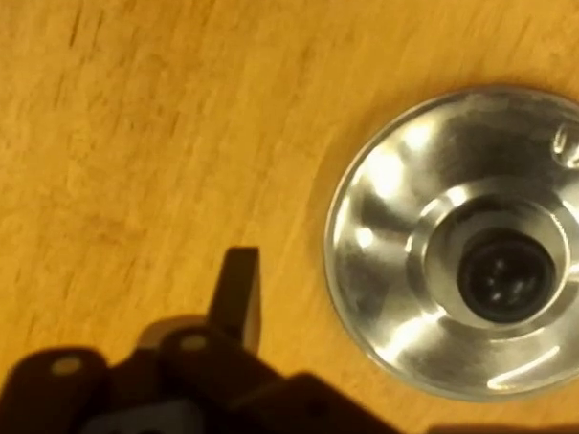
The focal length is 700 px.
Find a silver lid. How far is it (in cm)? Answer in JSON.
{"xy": [495, 240], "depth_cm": 18.4}
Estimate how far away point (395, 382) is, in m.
0.22
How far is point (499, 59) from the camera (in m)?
0.19
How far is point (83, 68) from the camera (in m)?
0.20
